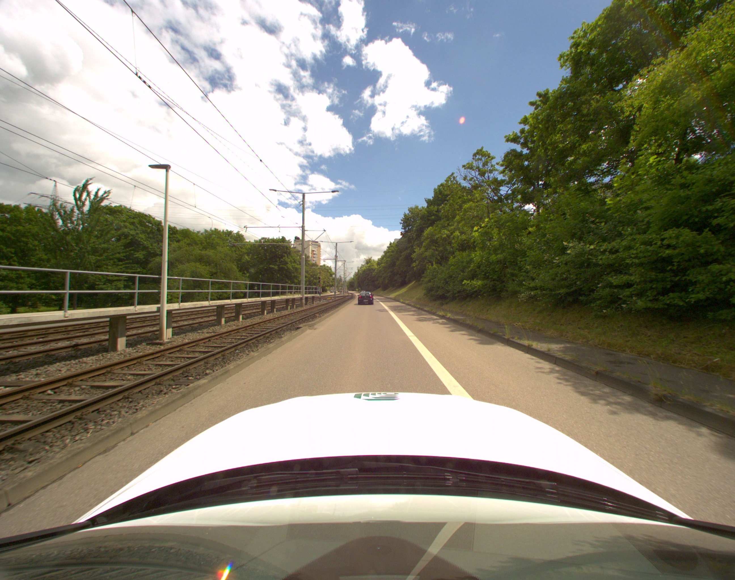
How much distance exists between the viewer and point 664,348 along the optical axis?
16.9 ft

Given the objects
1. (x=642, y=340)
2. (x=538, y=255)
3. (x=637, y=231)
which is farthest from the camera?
(x=538, y=255)

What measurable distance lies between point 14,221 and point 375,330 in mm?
55412

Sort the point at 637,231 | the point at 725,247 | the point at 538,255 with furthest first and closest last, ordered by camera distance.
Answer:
the point at 538,255, the point at 637,231, the point at 725,247

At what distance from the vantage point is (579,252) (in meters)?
7.77

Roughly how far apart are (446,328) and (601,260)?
5.30 m

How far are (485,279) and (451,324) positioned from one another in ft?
14.7

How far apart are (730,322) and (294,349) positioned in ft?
29.1

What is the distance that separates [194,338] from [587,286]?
12.4m

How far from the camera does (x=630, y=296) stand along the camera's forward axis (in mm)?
6900

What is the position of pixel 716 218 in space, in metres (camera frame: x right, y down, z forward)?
(5.86, -1.17, 4.68)

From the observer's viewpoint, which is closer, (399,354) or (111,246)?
(399,354)

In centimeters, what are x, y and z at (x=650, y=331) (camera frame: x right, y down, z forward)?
(597, 92, 590)

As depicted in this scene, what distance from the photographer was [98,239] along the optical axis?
24.7m

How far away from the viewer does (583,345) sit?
6414 mm

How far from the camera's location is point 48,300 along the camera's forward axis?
123 feet

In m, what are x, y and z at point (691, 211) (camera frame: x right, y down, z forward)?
(6.06, -1.45, 5.23)

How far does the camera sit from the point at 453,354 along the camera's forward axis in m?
6.55

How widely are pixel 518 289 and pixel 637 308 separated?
14.8 ft

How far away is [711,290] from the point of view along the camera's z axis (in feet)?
16.5

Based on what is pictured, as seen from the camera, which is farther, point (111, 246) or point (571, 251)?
point (111, 246)

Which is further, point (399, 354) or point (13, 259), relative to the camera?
point (13, 259)

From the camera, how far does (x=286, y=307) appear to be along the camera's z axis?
25.0m
